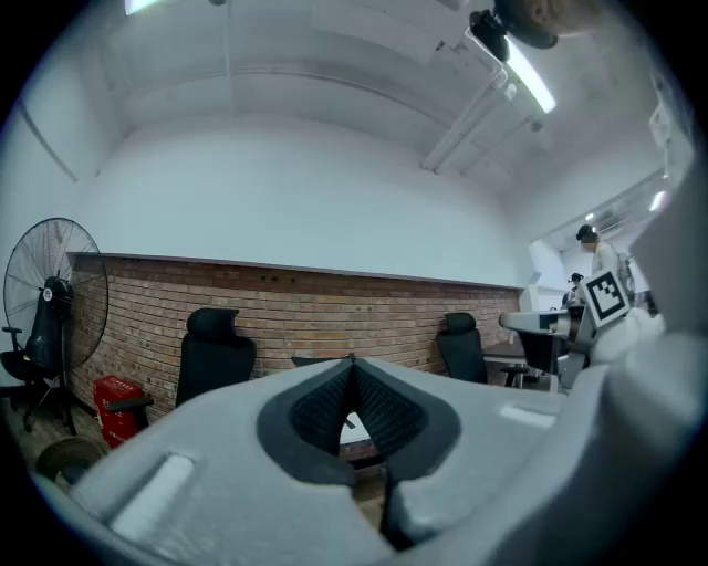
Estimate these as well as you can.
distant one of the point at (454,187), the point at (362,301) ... point at (454,187)
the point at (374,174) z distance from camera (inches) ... 51.9
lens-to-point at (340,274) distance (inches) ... 45.7
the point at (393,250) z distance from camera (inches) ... 46.1
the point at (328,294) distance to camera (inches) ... 43.3
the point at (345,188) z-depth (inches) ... 46.4
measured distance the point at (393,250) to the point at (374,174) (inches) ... 29.3
